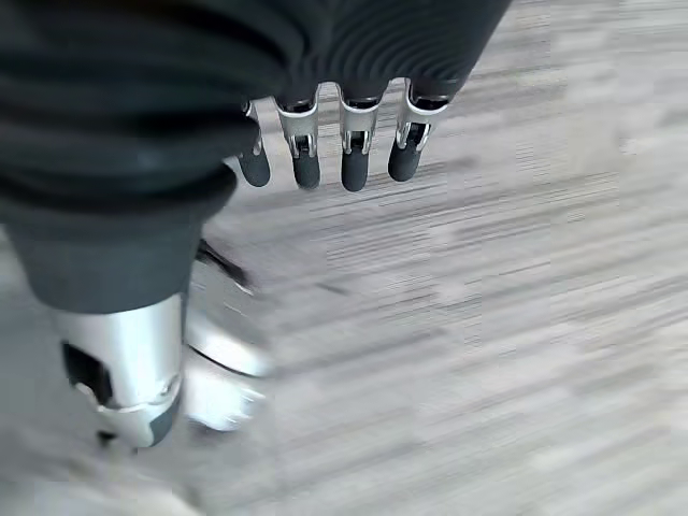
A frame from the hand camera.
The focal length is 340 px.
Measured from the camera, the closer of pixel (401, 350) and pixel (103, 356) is pixel (103, 356).
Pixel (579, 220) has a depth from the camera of 60.8cm.
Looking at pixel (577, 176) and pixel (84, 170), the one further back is pixel (577, 176).
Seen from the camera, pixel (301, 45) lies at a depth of 6.5cm.
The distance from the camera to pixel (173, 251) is 7.3cm.
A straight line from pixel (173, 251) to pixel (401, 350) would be 52.6cm long.
